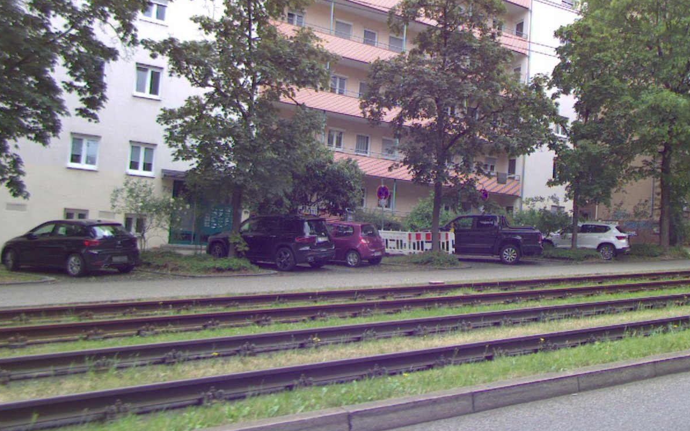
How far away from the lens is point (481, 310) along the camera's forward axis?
25.9 feet

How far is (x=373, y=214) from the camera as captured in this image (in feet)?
86.5

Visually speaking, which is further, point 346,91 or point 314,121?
point 346,91

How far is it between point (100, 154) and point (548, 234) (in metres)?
18.7

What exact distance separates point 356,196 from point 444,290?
603 inches

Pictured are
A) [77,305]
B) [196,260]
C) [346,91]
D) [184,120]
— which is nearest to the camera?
[77,305]

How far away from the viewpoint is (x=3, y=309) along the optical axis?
796cm

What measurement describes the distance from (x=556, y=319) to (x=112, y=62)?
18.7 metres

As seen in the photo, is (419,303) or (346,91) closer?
(419,303)

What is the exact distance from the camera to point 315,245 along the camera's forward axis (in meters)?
17.7

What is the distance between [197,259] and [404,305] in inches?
362

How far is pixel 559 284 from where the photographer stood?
40.0ft

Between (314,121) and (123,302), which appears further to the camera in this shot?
(314,121)

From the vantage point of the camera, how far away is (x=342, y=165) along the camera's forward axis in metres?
25.0

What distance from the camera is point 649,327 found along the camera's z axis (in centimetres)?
675

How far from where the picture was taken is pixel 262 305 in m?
8.87

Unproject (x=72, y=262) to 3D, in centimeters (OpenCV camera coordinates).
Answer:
(-697, 115, 1523)

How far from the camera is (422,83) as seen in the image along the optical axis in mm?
17236

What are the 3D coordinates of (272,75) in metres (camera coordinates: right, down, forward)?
(-1.95, -3.63, 15.51)

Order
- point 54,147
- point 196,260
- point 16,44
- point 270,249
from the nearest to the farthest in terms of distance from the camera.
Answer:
1. point 16,44
2. point 196,260
3. point 270,249
4. point 54,147

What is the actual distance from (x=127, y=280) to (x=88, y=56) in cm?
539

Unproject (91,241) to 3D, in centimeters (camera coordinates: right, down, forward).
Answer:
(-649, 64, 1524)

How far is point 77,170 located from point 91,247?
22.1 ft
